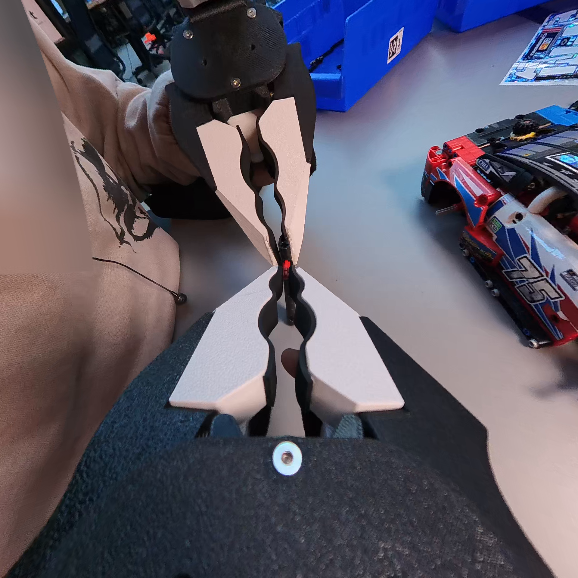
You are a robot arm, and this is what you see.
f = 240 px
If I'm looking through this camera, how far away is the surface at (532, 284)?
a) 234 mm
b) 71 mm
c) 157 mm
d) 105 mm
c
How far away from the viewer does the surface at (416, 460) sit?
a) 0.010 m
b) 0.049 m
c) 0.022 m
b
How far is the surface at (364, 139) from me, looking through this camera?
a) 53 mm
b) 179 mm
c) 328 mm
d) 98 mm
c
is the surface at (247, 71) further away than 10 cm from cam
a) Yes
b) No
a
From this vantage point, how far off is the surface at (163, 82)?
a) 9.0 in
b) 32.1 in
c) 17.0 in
a
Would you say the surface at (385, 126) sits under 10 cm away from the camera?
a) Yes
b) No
b
